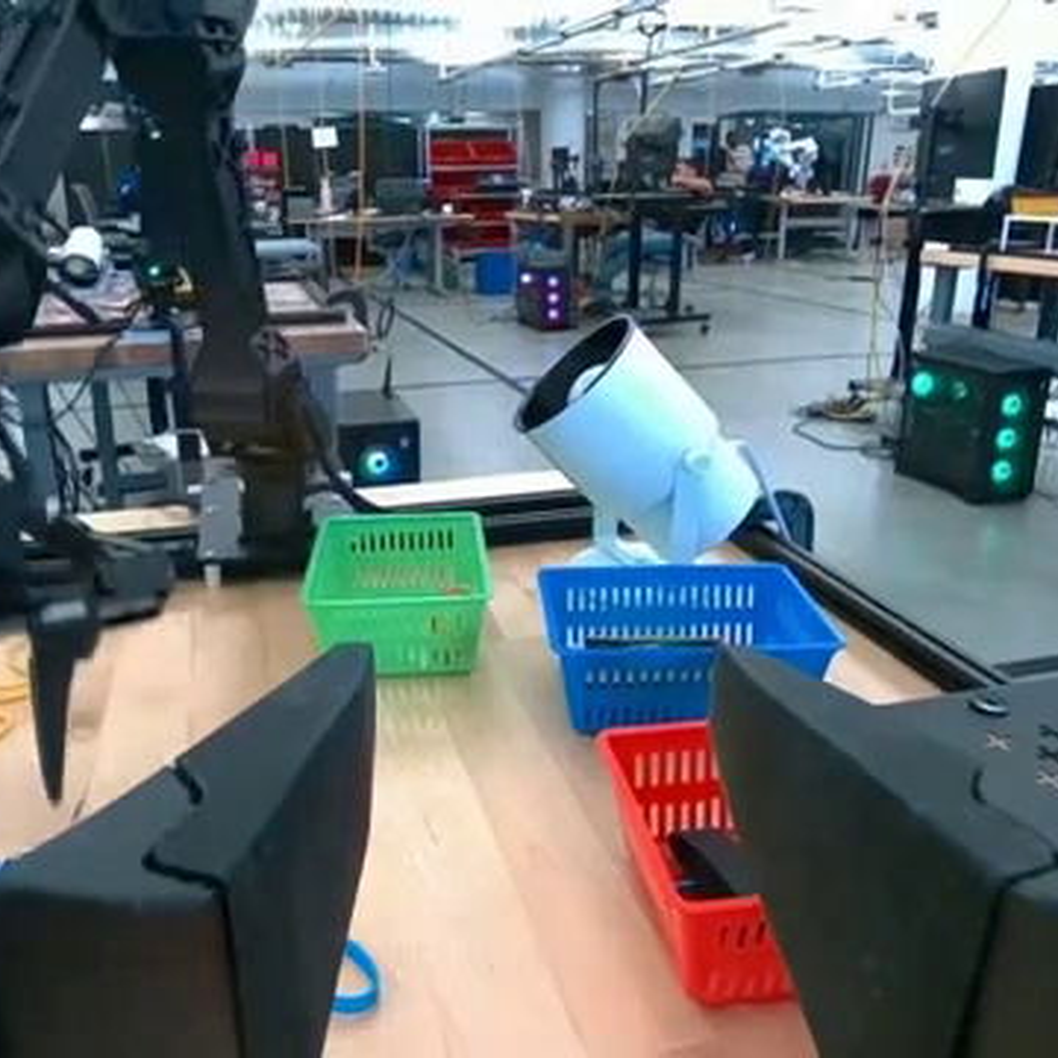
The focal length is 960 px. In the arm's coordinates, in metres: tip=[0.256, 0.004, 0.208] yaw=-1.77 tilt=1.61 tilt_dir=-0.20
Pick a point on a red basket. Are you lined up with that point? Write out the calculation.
Red basket: at (662, 765)
Going straight down, the gripper lands: below the picture
Gap right in the picture: about 0.070 m
Gap up in the picture: about 0.267 m
Picture right, in the arm's axes = (cos(yaw), sin(yaw)) = (cos(-1.77), sin(-1.77)) = (-0.198, -0.980)
Picture up, in the arm's axes = (-sin(yaw), cos(yaw)) = (0.980, -0.198)
Move = gap right * picture right + gap up * picture up = 0.070 * (-0.198, -0.980) + 0.267 * (0.980, -0.198) = (0.248, -0.121) m
Goal = tip + move = (0.256, 0.004) + (0.248, -0.121) = (0.504, -0.117) m
Length of the move = sqrt(0.248^2 + (-0.121)^2) = 0.276 m
Lined up (within 0.02 m)? 0.276 >= 0.02, so no
